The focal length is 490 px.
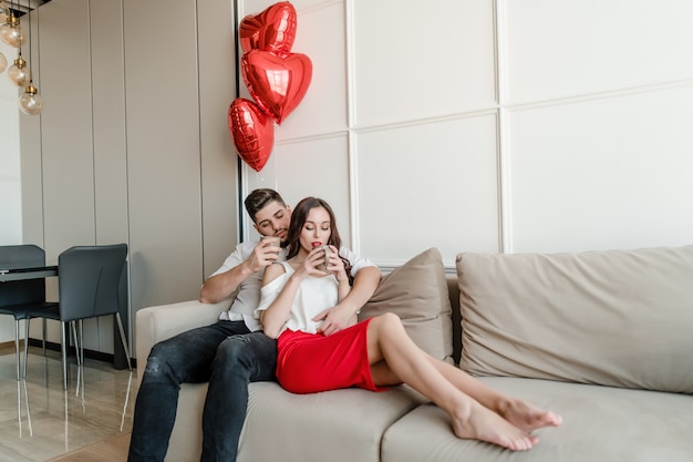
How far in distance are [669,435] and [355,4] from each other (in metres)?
2.37

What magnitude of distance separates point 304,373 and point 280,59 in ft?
5.73

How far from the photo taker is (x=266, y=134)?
2.83 m

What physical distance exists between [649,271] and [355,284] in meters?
1.07

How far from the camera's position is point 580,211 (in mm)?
2088

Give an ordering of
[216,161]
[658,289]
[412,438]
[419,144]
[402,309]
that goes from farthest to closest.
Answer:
[216,161], [419,144], [402,309], [658,289], [412,438]

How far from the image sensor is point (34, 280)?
4.00m

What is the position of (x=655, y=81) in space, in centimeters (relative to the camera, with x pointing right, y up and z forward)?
(122, 59, 193)

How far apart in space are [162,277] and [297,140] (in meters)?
1.50

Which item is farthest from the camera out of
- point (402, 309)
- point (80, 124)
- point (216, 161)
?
point (80, 124)

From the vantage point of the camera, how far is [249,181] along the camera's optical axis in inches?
121

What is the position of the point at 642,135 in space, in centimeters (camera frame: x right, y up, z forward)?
(119, 38, 197)

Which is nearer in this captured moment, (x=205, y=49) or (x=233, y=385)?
(x=233, y=385)

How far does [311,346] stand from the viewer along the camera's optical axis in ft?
5.77

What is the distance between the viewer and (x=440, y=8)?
2387 millimetres

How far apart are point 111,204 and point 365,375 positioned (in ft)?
9.86

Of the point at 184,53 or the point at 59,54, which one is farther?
the point at 59,54

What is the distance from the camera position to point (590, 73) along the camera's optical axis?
6.73 ft

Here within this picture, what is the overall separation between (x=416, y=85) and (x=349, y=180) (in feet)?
1.99

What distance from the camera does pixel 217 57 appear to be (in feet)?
10.4

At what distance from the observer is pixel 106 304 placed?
3.47m

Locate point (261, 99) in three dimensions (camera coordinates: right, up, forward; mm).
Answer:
(-466, 724, 2680)
